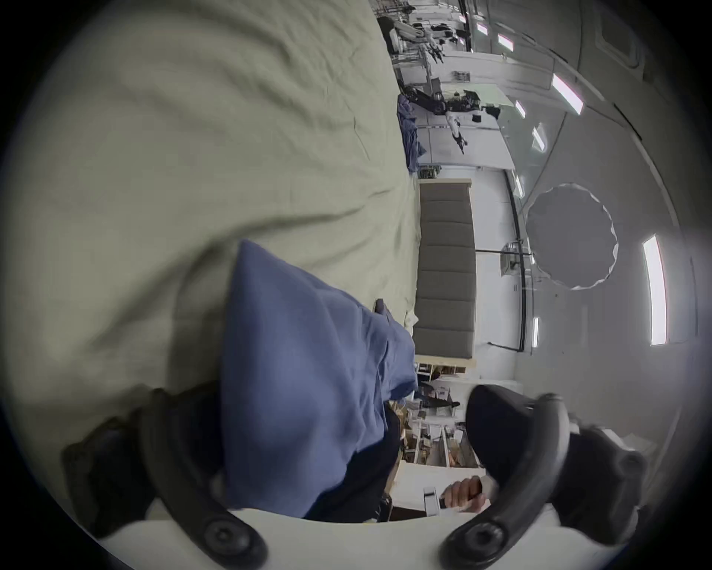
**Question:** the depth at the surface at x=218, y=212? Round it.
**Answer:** 7 cm

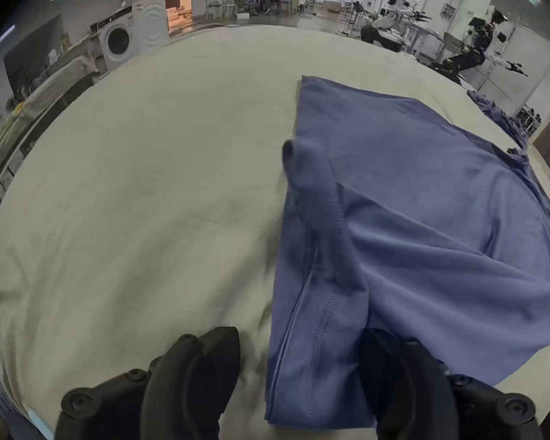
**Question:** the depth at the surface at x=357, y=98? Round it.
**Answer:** 24 cm

